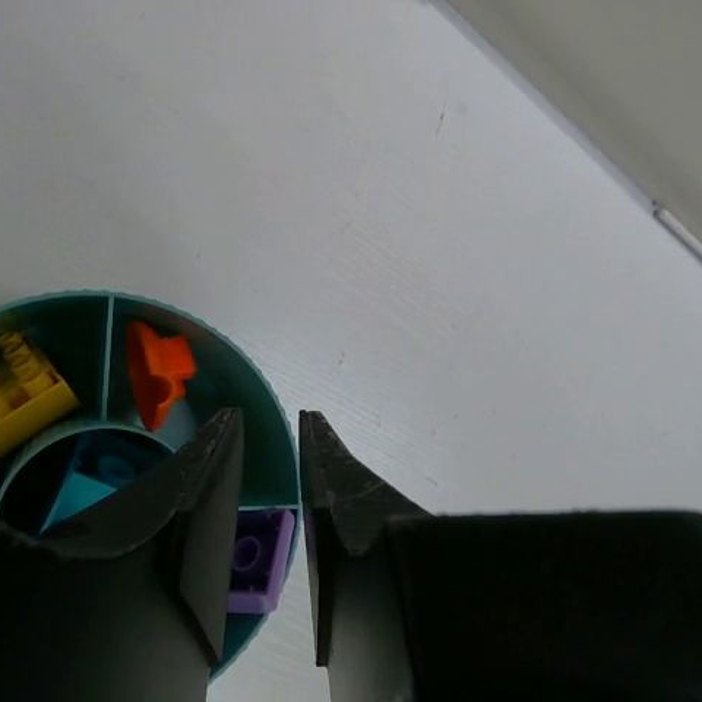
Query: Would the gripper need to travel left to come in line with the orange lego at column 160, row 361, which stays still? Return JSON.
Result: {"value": true}
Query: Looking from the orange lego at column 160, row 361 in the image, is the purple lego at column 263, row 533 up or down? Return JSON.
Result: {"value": "down"}
